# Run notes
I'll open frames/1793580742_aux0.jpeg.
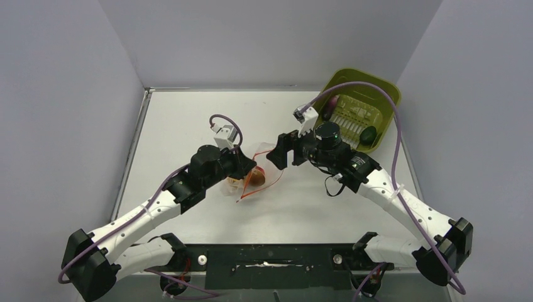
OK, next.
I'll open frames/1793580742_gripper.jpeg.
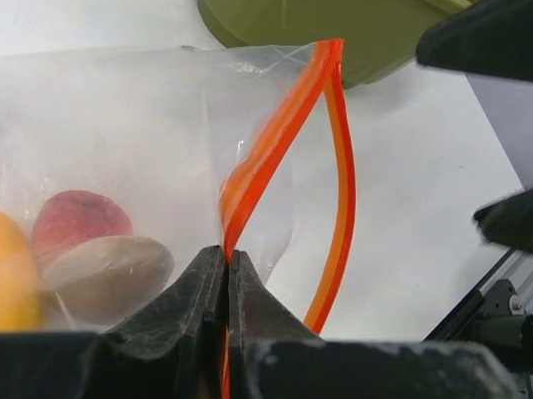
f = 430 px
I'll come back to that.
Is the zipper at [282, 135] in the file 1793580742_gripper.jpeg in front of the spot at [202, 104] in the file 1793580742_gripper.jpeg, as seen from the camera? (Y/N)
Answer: Y
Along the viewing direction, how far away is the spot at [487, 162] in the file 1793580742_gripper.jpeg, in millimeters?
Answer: Approximately 636 millimetres
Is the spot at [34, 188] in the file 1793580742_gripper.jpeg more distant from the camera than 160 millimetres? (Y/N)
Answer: Y
